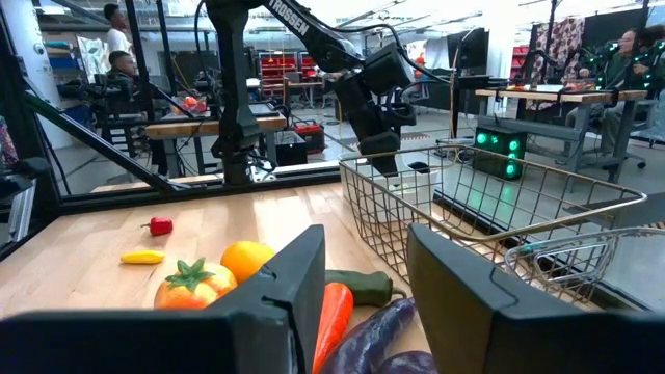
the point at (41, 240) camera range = 627 millimetres
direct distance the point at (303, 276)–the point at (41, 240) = 782 millimetres
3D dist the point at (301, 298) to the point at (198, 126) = 1883 millimetres
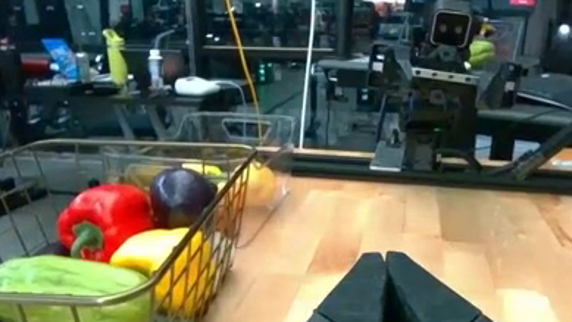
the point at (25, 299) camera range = 264 millimetres
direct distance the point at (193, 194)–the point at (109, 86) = 2097 millimetres
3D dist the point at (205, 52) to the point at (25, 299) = 3343 millimetres
